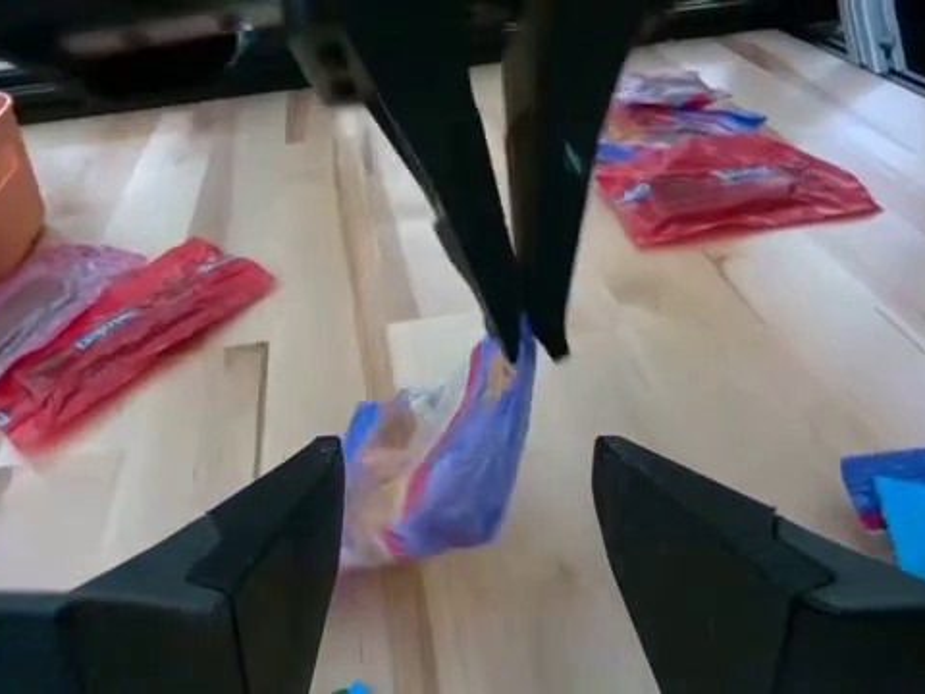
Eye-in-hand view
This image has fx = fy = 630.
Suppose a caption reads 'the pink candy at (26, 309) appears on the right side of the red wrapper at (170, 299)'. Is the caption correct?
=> no
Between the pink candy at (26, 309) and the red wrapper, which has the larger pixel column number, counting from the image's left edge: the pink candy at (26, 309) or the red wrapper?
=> the red wrapper
